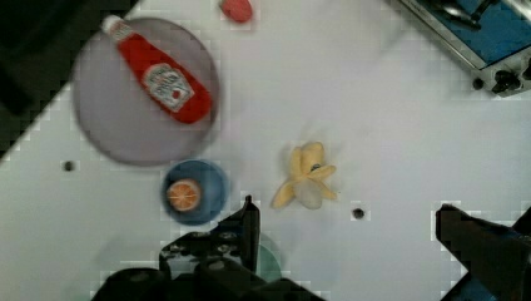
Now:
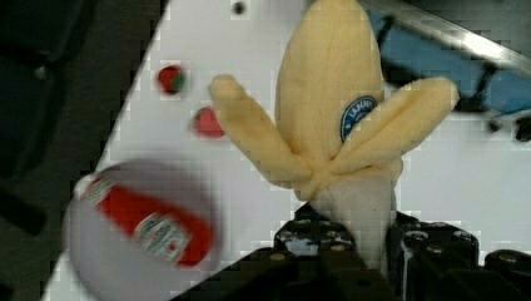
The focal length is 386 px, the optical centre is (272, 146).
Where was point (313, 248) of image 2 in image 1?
on the gripper
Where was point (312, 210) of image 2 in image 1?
on the gripper
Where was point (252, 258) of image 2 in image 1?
on the gripper
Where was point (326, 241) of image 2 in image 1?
on the gripper
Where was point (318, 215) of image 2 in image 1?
on the gripper
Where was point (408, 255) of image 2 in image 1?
on the gripper
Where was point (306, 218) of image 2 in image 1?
on the gripper
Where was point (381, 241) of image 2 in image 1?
moved
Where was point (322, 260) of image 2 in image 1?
on the gripper
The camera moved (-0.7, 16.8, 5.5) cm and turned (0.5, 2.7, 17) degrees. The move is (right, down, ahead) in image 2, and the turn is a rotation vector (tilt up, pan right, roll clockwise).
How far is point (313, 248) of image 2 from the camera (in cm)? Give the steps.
Match in image 1: it moves with the camera, so can't triangulate
Depth ~ 11.4 cm
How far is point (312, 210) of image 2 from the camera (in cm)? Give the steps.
Match in image 1: it moves with the camera, so can't triangulate
Depth ~ 15.1 cm
